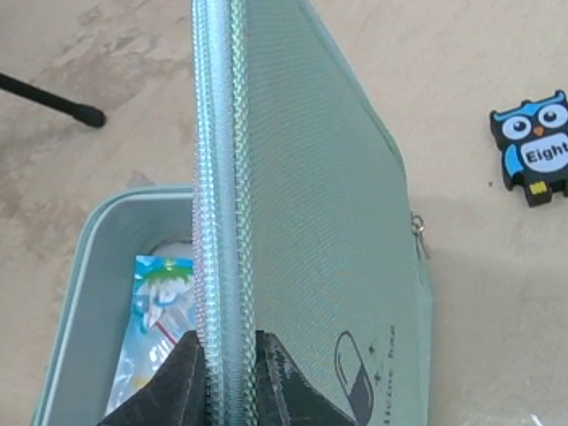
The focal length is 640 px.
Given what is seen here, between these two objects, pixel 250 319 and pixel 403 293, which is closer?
pixel 250 319

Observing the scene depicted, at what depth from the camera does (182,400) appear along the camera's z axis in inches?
3.76

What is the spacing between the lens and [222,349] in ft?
0.37

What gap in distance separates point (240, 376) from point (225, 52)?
0.07m

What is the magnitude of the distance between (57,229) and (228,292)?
474 mm

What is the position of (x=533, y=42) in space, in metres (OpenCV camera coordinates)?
(0.177, -0.120, 0.478)

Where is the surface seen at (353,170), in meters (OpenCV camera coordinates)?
(0.022, -0.013, 0.213)

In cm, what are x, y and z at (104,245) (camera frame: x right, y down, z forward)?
(-12.5, 2.3, 43.4)

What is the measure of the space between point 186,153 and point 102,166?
0.08m

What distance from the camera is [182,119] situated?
558 millimetres

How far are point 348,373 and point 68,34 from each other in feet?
1.91

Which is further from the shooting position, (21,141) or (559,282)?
(21,141)

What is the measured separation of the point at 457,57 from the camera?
49.3 cm

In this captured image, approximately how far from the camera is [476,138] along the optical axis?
45.9cm

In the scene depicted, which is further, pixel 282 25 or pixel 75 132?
pixel 75 132

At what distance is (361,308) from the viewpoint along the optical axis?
7.93 inches

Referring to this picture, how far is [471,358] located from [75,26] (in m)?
0.51

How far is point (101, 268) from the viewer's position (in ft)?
1.42

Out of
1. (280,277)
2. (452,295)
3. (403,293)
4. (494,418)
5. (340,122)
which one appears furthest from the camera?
(452,295)

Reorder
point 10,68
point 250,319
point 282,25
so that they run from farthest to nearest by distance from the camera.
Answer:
point 10,68 → point 282,25 → point 250,319

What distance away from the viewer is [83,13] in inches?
26.21

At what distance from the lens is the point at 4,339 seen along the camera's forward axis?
1.703ft

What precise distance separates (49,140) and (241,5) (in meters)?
0.51
